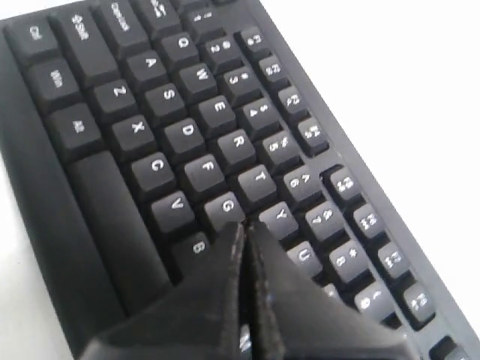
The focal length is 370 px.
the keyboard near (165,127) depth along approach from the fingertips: 6cm
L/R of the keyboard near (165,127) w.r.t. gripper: left
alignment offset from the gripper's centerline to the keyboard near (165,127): 3cm left, 3cm up
